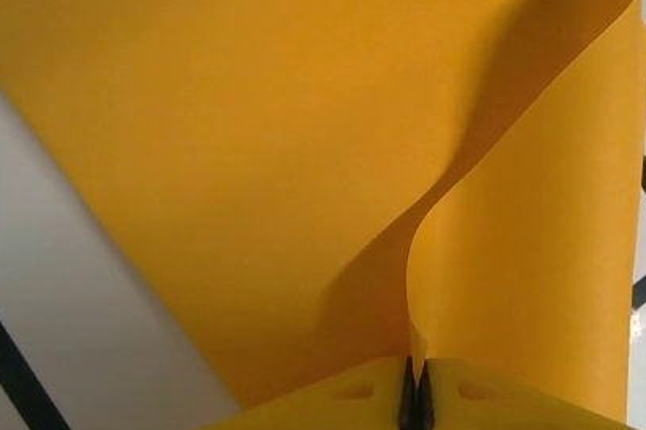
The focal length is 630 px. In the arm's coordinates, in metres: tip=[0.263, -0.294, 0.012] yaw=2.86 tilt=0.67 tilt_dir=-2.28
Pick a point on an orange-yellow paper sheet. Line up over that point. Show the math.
Orange-yellow paper sheet: pixel (326, 54)
Spot straight below the gripper: (410, 380)
Offset right in the image ≈ -0.014 m
Offset up in the image ≈ 0.051 m
Image right, in the arm's axes = (cos(yaw), sin(yaw)) = (cos(2.86), sin(2.86)) = (-0.961, 0.278)
Image up, in the arm's axes = (-sin(yaw), cos(yaw)) = (-0.278, -0.961)
Move = offset right · image right + offset up · image up = -0.014 · (-0.961, 0.278) + 0.051 · (-0.278, -0.961) = (-0.001, -0.053) m
Target = tip + move = (0.263, -0.294) + (-0.001, -0.053) = (0.262, -0.347) m
Distance to move = √((-0.001)² + (-0.053)²) = 0.053 m
Lined up to begin with (within 0.02 m)? 0.053 ≥ 0.02, so no
